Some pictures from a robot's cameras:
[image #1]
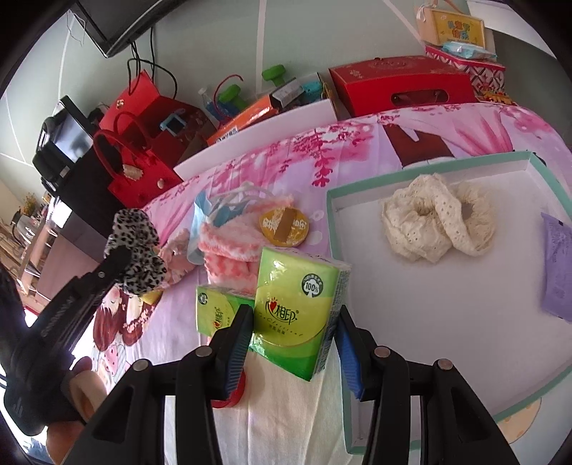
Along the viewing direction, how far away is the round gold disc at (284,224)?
Approximately 23.3 centimetres.
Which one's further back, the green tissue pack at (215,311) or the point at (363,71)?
The point at (363,71).
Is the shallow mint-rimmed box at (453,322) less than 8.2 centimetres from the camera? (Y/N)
N.
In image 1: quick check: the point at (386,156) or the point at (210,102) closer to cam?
The point at (386,156).
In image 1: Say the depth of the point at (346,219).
Approximately 22.5 centimetres.
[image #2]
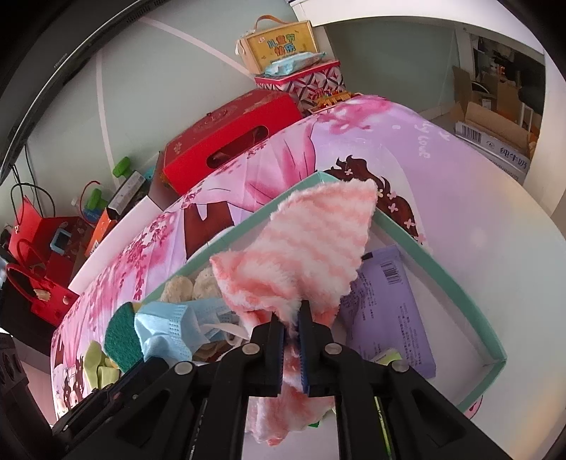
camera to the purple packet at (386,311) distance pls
Approximately 12.5 centimetres.
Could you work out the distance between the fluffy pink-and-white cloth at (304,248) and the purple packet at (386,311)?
Approximately 6.7 centimetres.
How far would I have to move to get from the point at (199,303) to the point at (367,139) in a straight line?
Approximately 28.1 centimetres.
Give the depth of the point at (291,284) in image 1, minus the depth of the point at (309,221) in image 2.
-3.2 centimetres.
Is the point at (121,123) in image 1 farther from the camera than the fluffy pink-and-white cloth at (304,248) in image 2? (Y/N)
Y.
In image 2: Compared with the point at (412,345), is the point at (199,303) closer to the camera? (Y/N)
N.
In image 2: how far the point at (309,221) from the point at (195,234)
Approximately 20.6 centimetres.
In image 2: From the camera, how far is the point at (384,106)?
Approximately 28.8 centimetres.
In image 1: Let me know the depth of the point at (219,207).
Approximately 23.3 centimetres.
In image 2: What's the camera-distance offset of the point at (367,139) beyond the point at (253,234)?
Approximately 3.5 centimetres.
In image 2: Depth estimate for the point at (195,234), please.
Approximately 28.6 centimetres.
